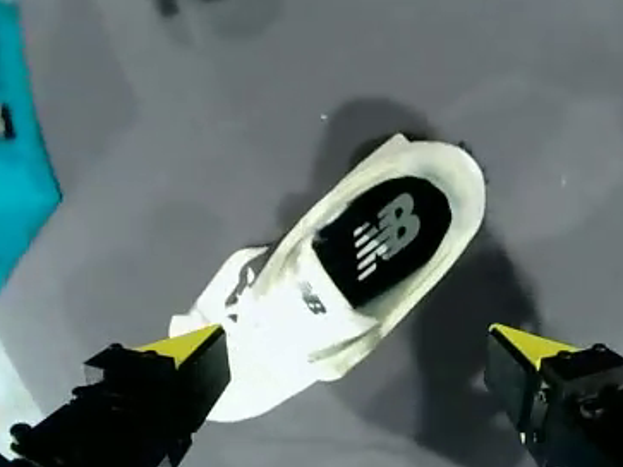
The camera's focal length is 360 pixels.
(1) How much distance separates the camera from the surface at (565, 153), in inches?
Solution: 9.1
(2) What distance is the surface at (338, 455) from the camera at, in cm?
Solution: 30.6
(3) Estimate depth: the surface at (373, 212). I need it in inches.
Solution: 9.1
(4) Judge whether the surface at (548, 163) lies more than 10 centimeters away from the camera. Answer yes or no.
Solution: Yes.
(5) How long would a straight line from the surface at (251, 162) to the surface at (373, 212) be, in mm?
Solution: 111
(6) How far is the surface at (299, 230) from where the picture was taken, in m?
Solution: 0.198
